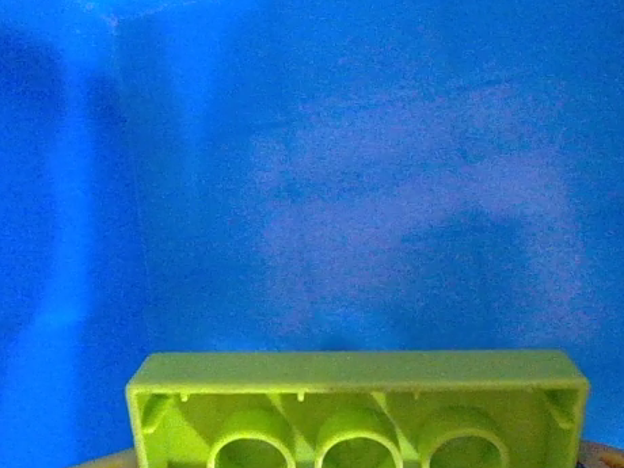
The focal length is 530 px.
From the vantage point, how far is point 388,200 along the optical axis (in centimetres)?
12.6

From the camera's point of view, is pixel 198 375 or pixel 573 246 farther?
pixel 573 246

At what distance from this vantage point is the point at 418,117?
4.92 inches

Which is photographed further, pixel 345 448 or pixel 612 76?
pixel 612 76

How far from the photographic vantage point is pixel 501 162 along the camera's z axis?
12.0 cm

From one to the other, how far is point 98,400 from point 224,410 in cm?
6.1

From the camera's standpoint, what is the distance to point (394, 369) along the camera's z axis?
0.074m

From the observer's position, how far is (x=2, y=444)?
0.342ft

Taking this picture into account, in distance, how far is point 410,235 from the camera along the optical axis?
0.124 meters

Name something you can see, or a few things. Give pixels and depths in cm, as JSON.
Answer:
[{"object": "lime-green brick", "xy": [358, 452], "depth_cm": 8.0}]

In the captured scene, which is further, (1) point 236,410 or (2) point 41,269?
(2) point 41,269

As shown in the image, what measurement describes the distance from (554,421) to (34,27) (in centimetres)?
13.3

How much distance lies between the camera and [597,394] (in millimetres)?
111

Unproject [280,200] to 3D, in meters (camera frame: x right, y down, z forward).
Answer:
(-0.008, -0.008, 0.133)

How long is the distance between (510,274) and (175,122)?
92 mm

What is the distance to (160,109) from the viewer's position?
143 mm

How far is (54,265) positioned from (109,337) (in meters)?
0.022

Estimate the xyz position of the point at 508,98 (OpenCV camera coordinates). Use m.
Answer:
(0.044, -0.031, 0.120)
